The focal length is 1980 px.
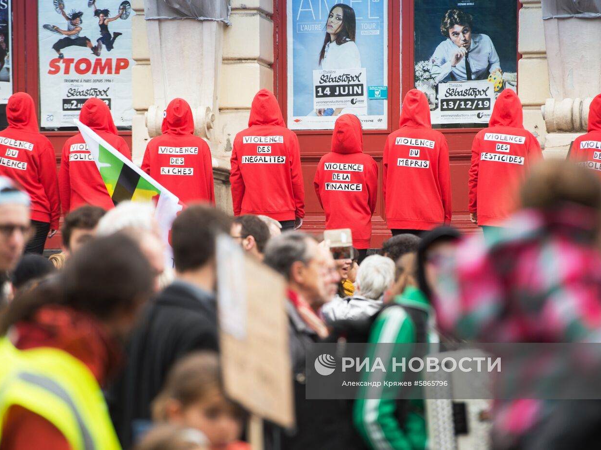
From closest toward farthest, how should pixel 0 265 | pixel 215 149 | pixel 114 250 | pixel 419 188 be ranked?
pixel 114 250 → pixel 0 265 → pixel 419 188 → pixel 215 149

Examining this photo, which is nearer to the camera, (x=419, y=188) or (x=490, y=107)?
(x=419, y=188)

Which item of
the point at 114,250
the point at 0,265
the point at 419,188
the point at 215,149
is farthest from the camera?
the point at 215,149

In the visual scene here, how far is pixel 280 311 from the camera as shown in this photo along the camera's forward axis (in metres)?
5.69

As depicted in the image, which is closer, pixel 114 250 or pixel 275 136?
pixel 114 250

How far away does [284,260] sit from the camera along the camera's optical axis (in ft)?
28.6

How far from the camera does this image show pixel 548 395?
187 inches

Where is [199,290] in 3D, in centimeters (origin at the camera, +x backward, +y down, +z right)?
(-695, 23, -35)

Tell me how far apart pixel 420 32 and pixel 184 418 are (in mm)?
18351

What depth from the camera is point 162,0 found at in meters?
22.2

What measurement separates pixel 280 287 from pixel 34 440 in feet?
4.02

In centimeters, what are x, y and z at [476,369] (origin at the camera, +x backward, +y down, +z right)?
(-724, 53, 64)

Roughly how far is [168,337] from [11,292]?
10.2ft

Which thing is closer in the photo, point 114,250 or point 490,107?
point 114,250

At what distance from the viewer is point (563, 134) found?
20743 millimetres

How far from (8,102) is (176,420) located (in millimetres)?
14382

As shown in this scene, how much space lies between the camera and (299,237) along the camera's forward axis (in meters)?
8.87

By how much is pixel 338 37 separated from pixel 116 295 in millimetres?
18649

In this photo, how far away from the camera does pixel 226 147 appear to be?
2303 centimetres

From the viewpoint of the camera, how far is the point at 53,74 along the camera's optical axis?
83.9ft

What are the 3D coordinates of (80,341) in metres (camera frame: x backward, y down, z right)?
(-5.14, 0.30, -0.57)

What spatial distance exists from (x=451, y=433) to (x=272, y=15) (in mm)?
17173

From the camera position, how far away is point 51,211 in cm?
1974
